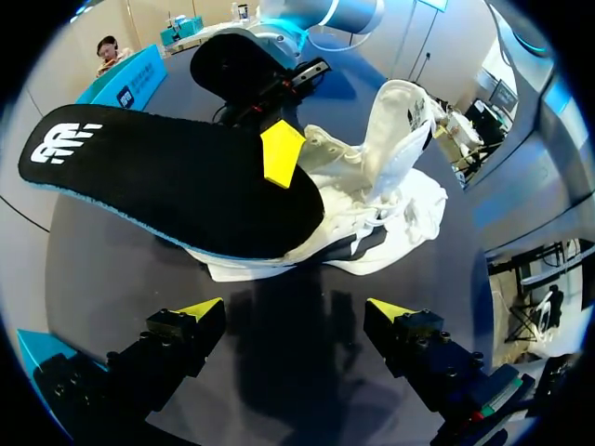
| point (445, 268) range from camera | 21.0 cm |
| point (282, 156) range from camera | 11.7 cm |
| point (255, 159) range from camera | 11.4 cm |
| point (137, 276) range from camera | 18.8 cm |
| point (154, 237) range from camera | 20.8 cm |
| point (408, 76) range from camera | 145.6 cm |
